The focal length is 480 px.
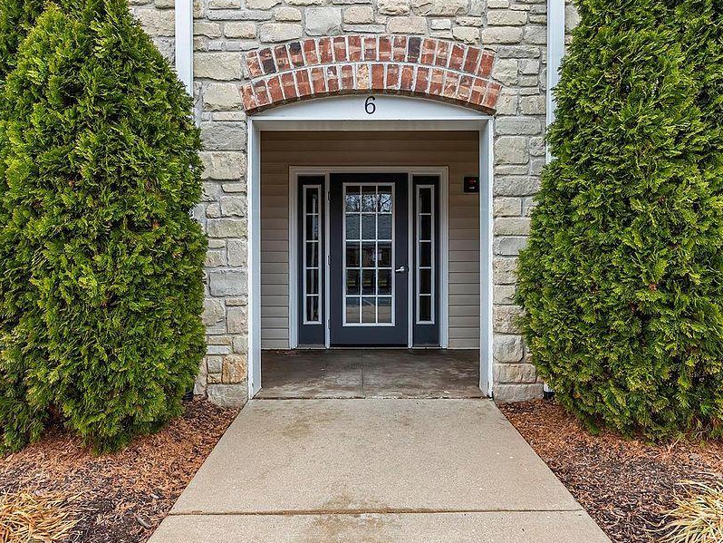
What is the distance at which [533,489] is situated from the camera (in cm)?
214

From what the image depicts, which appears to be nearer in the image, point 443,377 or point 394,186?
point 443,377

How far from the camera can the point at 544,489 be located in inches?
84.3

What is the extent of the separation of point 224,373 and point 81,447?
1.07 m

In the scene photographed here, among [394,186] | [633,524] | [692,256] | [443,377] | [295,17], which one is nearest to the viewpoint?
[633,524]

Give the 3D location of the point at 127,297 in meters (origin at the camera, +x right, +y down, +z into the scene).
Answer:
(-1.16, 0.13, 2.41)

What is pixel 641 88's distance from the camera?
2430mm

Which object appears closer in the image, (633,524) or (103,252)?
(633,524)

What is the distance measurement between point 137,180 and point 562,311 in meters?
2.37

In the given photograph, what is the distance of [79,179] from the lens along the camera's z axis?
2376 millimetres

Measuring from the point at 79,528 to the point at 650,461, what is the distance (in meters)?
2.61

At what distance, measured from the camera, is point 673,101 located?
237 centimetres

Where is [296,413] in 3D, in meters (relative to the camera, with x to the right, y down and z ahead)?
(-0.43, 0.95, 3.18)

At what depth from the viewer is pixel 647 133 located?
2.38m

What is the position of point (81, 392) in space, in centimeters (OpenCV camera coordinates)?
(-139, 61, 240)

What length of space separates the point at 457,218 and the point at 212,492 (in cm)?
414

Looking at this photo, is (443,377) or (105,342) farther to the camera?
(443,377)

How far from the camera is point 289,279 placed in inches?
221

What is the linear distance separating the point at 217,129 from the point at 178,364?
5.61 feet

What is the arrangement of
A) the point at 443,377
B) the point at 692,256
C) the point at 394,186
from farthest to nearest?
the point at 394,186 → the point at 443,377 → the point at 692,256

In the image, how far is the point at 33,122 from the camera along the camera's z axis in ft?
7.69

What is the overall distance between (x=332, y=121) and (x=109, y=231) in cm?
176

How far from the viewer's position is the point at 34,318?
233 cm
